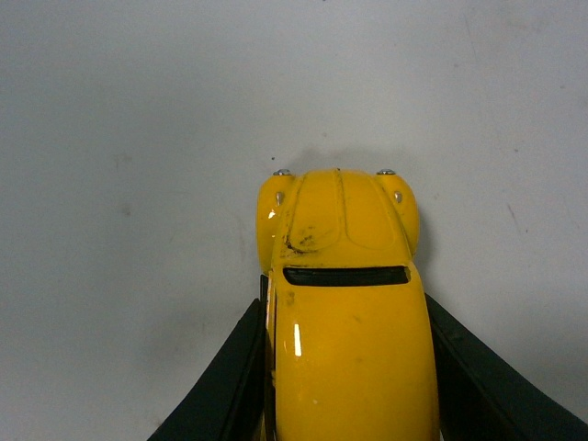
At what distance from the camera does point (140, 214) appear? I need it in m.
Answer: ~0.123 m
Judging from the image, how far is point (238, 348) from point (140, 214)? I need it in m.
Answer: ~0.068 m
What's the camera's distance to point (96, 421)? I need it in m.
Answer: ~0.105 m
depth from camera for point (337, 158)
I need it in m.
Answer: ~0.133 m
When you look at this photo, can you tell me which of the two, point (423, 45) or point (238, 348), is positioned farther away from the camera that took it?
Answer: point (423, 45)
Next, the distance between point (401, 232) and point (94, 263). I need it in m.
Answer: ~0.096 m
